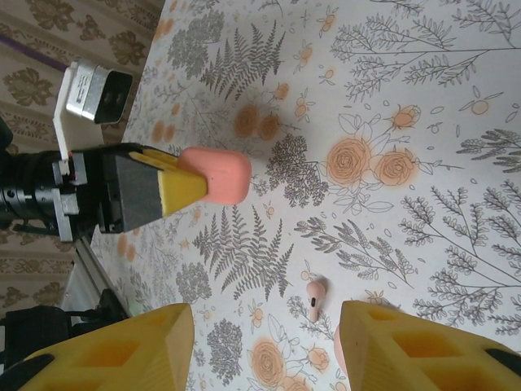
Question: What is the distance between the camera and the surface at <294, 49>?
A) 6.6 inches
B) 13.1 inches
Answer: B

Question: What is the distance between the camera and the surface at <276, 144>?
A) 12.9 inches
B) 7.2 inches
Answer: A

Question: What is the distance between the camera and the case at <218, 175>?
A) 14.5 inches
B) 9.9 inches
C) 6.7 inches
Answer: B

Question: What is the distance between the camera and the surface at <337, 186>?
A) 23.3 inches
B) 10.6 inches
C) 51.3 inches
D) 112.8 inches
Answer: B

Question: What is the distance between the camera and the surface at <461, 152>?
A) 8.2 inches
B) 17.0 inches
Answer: A

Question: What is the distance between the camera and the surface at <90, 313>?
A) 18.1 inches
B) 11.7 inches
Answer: A

